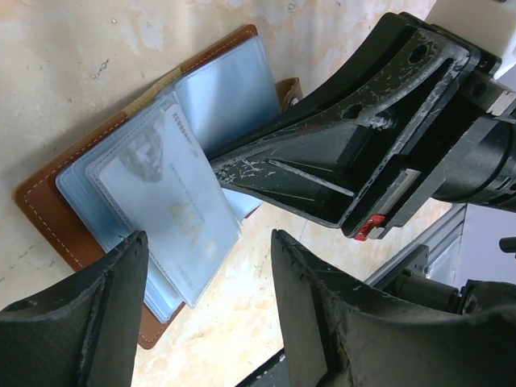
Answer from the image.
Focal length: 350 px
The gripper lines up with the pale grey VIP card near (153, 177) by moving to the left.
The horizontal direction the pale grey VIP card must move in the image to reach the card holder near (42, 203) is left.
